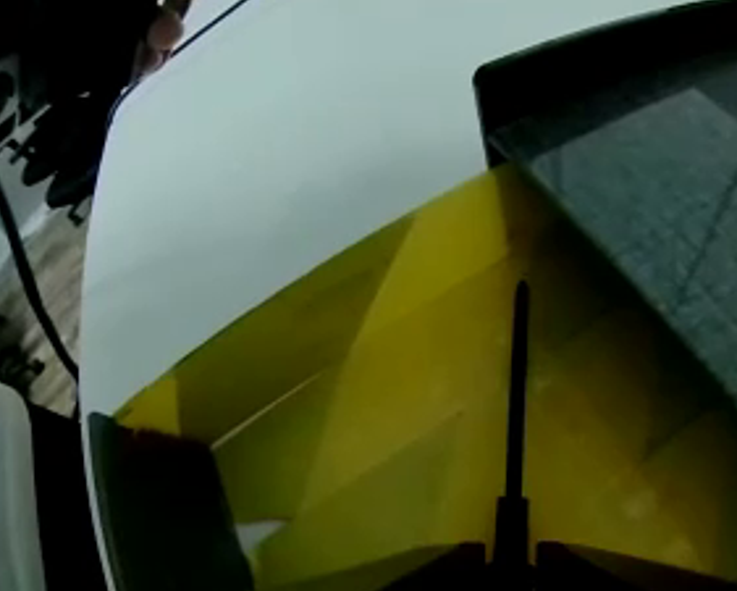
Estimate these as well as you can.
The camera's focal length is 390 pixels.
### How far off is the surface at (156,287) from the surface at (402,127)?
Roughly 16.8 centimetres in a straight line.

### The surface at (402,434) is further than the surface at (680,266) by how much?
That's about 6.4 centimetres.

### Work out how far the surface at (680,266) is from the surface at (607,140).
~4.4 centimetres

